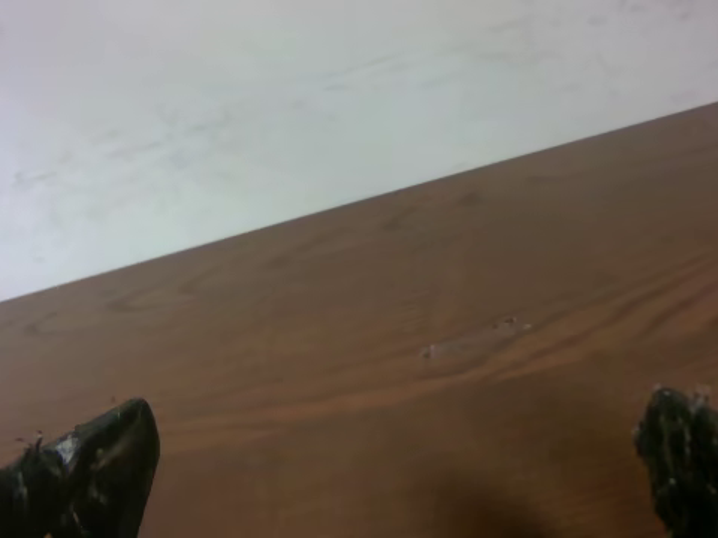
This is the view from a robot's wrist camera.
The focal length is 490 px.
How much further from the lens than pixel 471,511 is pixel 533,201? Use meters. Round it. Answer in a sentence. The camera's distance to pixel 533,201 is greater than its distance to pixel 471,511 by 0.24 m.
Judge whether pixel 392,112 lies more than 0.35 m away from the camera. Return a boolean. True
Find the depth of pixel 379,375. Use meters. Round it. Answer in a sentence. The photo places pixel 379,375 at a depth of 0.35 m.
Find the distance between pixel 602,414 and the camera. Use meters. Round it. Answer in a sentence. Seen from the camera, pixel 602,414 lies at a depth of 0.27 m.
Tell me the distance from the camera to pixel 368,66. Use meters. Round it. Answer in a sentence. From where the picture was taken, pixel 368,66 is about 0.54 m away.
What distance separates pixel 501,97 from the camera? Use meters. Round it. Answer in a sentence. From the lens, pixel 501,97 is about 0.56 m away.
